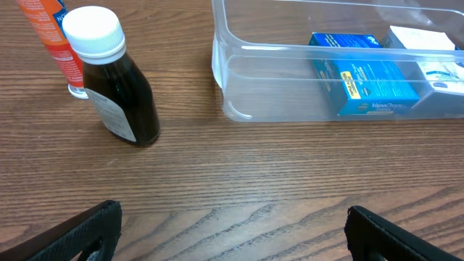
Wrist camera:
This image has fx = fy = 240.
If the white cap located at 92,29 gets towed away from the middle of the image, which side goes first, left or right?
left
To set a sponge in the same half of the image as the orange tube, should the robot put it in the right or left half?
left
